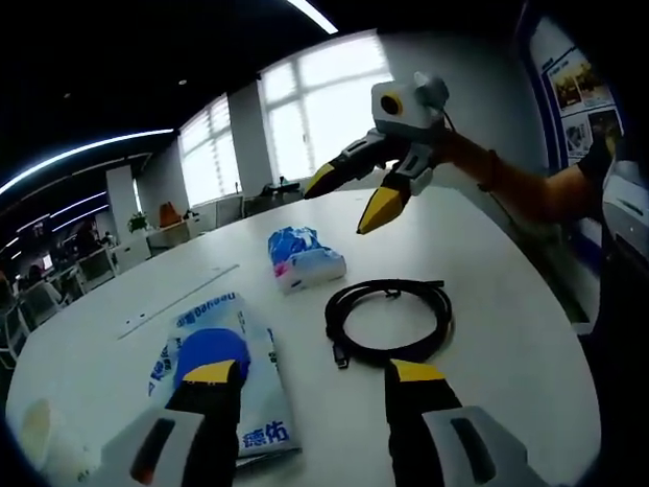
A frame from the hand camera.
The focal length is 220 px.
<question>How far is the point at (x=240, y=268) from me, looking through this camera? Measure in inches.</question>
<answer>Approximately 17.0 in.</answer>
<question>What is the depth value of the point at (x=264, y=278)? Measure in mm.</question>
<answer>Roughly 365 mm.</answer>
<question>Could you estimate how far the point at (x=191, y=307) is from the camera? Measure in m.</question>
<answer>The camera is 0.292 m from the point at (x=191, y=307).</answer>
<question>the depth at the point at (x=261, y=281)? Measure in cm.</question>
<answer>35.2 cm from the camera.</answer>
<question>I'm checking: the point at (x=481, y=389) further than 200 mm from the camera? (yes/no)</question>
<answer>no</answer>
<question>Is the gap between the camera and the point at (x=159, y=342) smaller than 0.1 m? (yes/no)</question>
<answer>no</answer>
